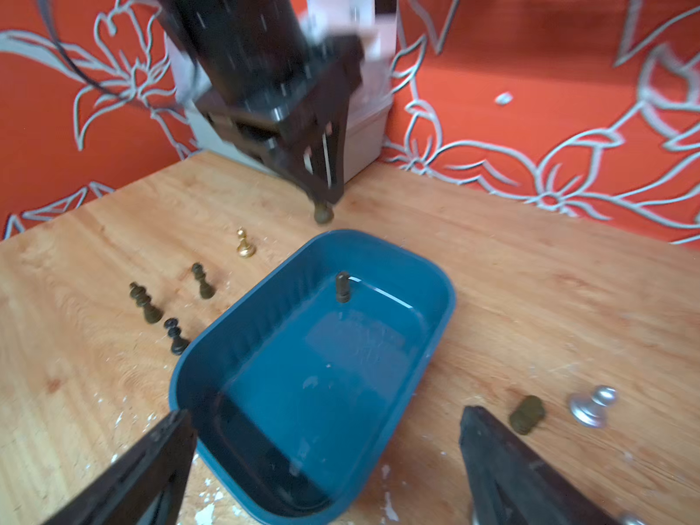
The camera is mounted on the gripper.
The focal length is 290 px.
range to the gold pawn at pixel [245, 243] (cm) ... 41.4
the spot at [458, 135] depth (cm) ... 56.1
depth at the spot at [128, 256] (cm) ... 42.1
depth at the spot at [192, 287] (cm) ... 38.0
deeper of the spot at [620, 141] and the spot at [397, 301] ... spot at [620, 141]
camera depth of the spot at [34, 152] (cm) ... 48.8
the spot at [34, 152]–the spot at [620, 141] distance (cm) ... 96.3
